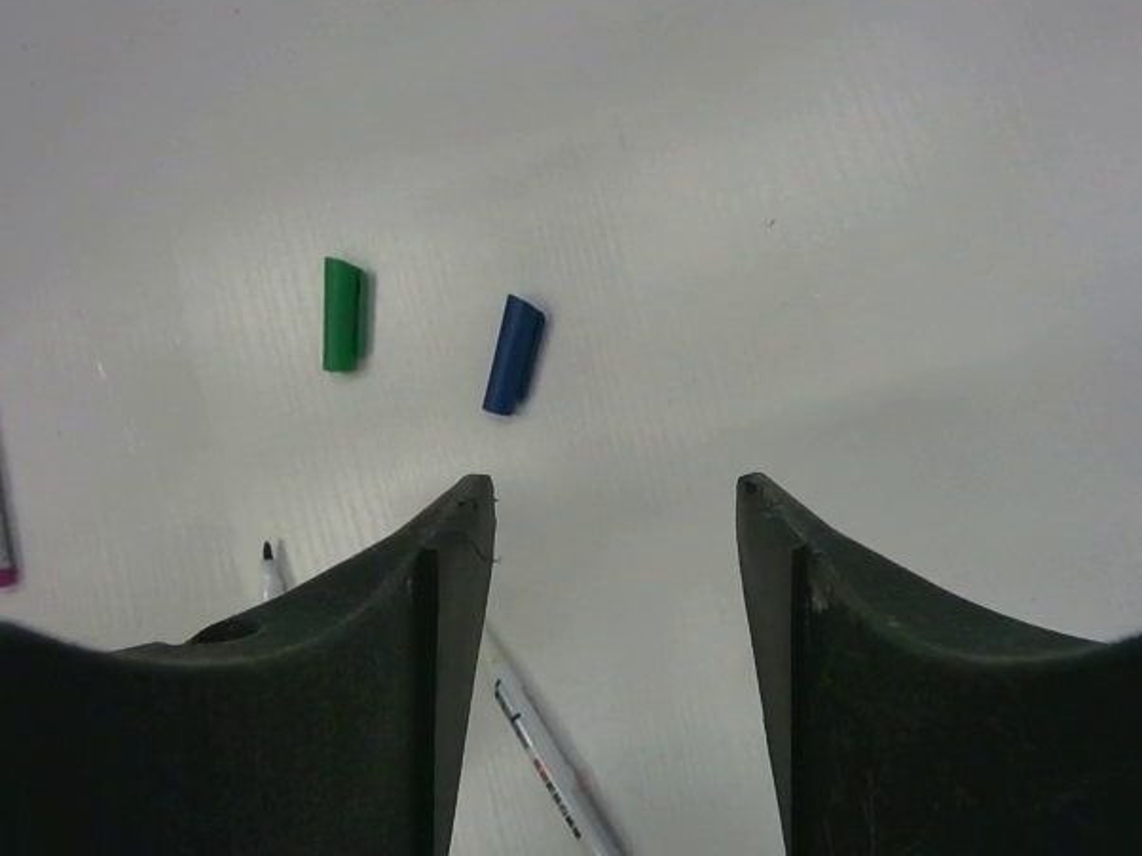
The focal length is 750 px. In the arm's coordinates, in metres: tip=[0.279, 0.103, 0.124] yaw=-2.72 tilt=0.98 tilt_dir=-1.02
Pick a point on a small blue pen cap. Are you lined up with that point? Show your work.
Small blue pen cap: at (520, 334)
Where the gripper would land, going straight down: (677, 481)
Error right in the picture ≈ -0.053 m
Error up in the picture ≈ 0.050 m
Picture right, in the arm's axes = (cos(yaw), sin(yaw)) = (cos(-2.72), sin(-2.72)) = (-0.912, -0.409)
Picture up, in the arm's axes = (-sin(yaw), cos(yaw)) = (0.409, -0.912)
Move = error right × picture right + error up × picture up = -0.053 × (-0.912, -0.409) + 0.050 × (0.409, -0.912) = (0.069, -0.024) m
Goal = tip + move = (0.279, 0.103) + (0.069, -0.024) = (0.348, 0.079) m
Distance to move = √(0.069² + (-0.024)²) = 0.073 m
Lined up (within 0.02 m)? 0.073 ≥ 0.02, so no
